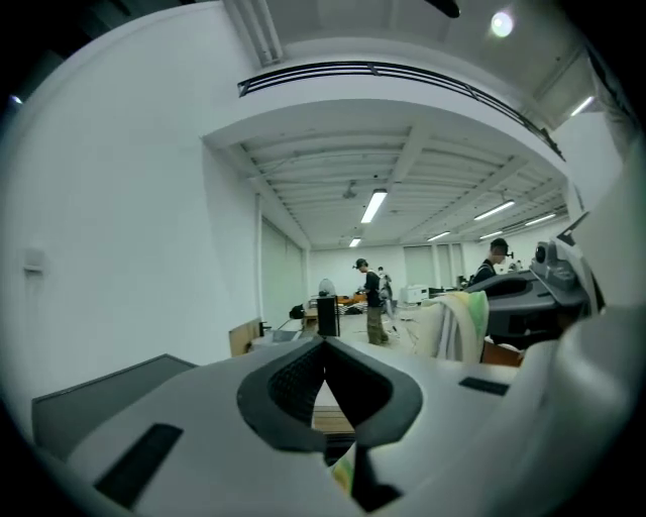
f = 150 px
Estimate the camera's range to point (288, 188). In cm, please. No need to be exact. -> approximately 232 centimetres
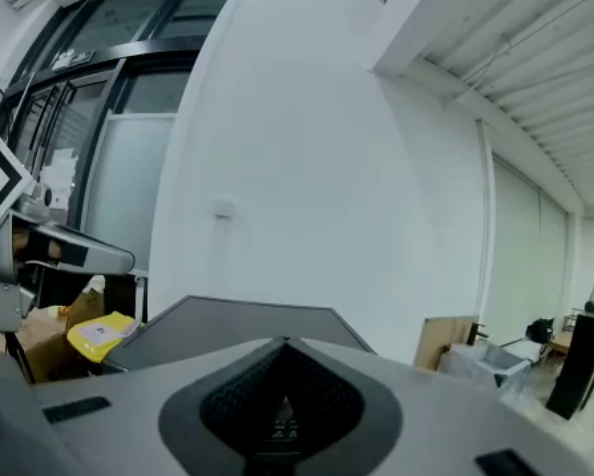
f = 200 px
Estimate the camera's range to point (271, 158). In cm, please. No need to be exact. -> approximately 104 centimetres
